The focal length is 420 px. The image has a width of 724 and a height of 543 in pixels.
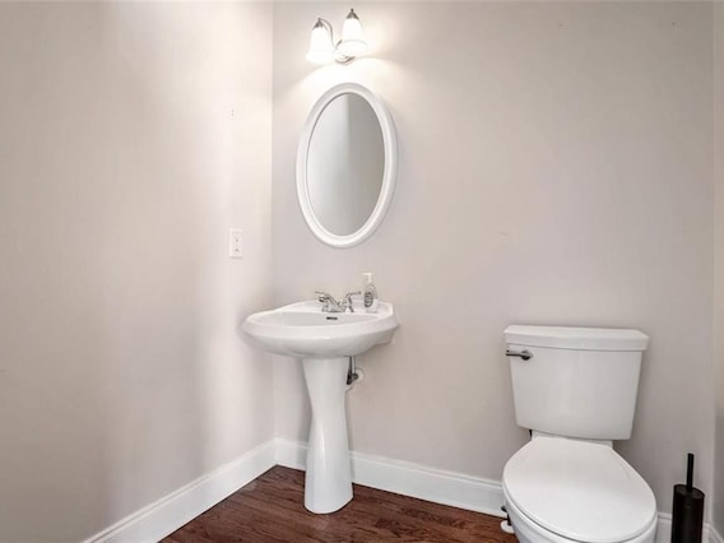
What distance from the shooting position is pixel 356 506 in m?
1.68

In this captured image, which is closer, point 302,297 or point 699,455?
point 699,455

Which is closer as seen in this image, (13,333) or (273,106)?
(13,333)

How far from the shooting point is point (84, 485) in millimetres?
1292

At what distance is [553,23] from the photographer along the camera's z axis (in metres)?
1.52

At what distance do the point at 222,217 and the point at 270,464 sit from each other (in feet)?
3.90

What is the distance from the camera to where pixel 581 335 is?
1.31m

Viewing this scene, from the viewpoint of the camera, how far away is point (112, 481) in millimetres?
1367

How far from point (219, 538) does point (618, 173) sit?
190cm

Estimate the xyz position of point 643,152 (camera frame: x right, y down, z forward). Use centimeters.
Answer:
(97, -41, 141)

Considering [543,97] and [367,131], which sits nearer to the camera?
[543,97]

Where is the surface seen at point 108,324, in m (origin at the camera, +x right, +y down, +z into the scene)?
(-0.80, 0.17, 1.35)

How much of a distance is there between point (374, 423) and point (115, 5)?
1.80 meters

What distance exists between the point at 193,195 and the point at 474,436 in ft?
4.77

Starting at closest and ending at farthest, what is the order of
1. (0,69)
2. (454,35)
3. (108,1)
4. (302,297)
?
1. (0,69)
2. (108,1)
3. (454,35)
4. (302,297)

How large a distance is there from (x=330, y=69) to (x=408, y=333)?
1243 mm

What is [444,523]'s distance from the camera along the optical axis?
5.14 feet

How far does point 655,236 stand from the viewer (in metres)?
1.39

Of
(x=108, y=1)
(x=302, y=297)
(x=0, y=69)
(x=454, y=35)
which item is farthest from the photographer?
(x=302, y=297)

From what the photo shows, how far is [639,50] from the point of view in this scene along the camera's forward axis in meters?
1.41

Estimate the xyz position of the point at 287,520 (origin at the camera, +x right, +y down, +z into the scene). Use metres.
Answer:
(-0.28, 0.95, 1.60)

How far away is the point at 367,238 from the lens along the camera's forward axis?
1844mm

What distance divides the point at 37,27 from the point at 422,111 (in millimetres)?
1269
